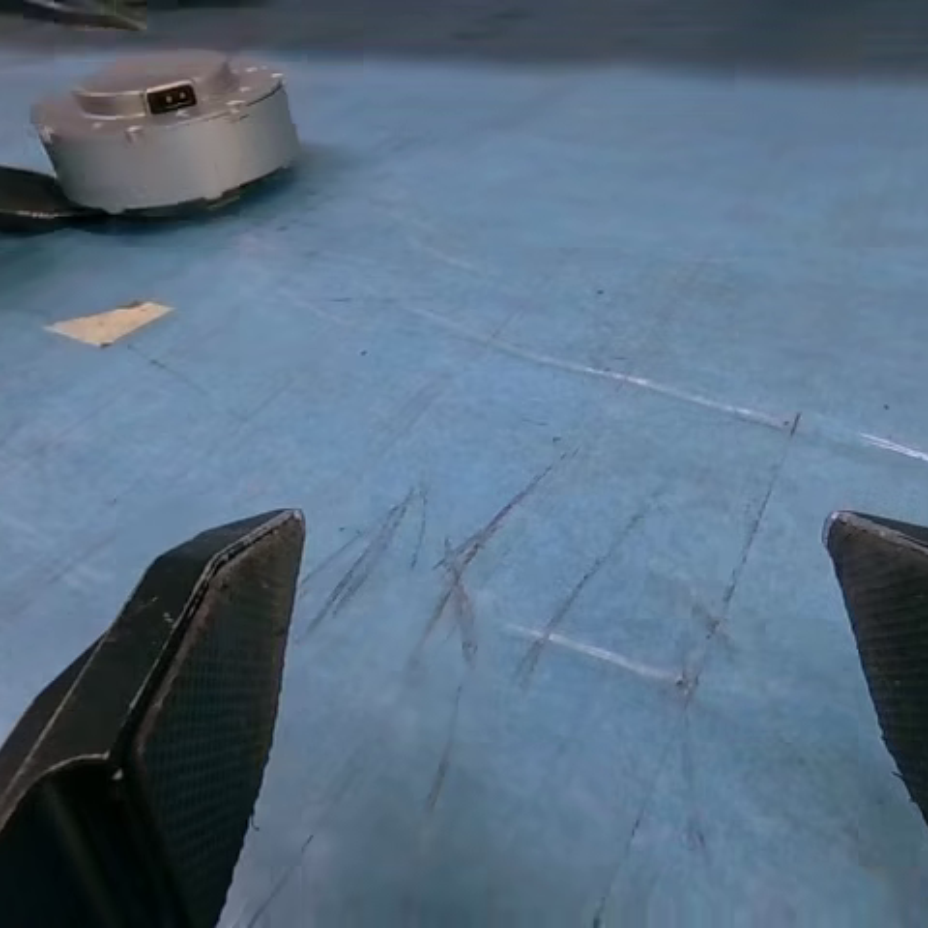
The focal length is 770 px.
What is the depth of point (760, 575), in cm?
13.3
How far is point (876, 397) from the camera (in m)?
0.17
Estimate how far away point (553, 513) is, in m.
0.15
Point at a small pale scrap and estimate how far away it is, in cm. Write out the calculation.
Position in the image: (97, 329)
Edges: (69, 337), (170, 310)
Size in pixels = sqrt((170 - 69)**2 + (337 - 310)**2) = 105 px
Actual size ~ 3.0 cm
Distance from the camera = focal length * actual size / size in pixels = 770 * 3.0 / 105 = 22.0 cm
